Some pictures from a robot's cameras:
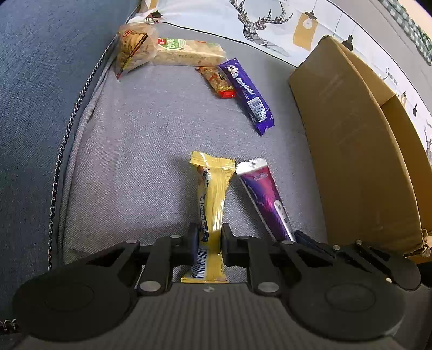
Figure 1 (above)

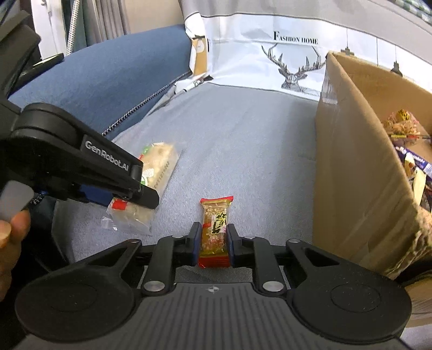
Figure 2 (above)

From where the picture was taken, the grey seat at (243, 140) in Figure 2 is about 286 mm away.
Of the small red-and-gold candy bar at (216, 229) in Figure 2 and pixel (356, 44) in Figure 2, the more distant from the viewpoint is pixel (356, 44) in Figure 2.
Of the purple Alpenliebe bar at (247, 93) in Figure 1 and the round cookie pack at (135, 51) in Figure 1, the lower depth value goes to the round cookie pack.
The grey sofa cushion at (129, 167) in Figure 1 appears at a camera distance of 174 mm.
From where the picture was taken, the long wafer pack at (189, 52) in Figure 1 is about 238 mm away.
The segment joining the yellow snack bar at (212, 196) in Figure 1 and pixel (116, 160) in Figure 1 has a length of 99 mm.
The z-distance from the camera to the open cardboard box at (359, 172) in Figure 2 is 93 mm.
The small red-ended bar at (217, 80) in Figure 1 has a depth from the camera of 247 mm.
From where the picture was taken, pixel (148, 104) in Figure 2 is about 356 mm away.
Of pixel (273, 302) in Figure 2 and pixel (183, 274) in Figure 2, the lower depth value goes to pixel (273, 302) in Figure 2.
